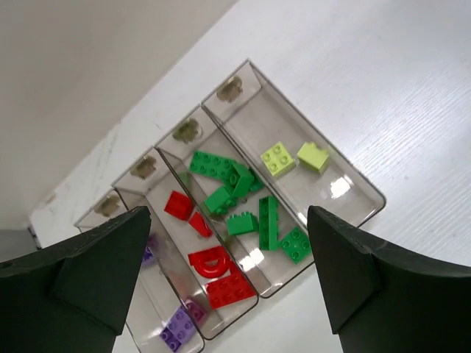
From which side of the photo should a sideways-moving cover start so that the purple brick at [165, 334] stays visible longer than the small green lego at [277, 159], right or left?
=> right
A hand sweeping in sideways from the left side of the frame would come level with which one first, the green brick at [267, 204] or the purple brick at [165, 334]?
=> the purple brick
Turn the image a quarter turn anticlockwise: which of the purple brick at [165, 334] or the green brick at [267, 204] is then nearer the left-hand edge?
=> the green brick
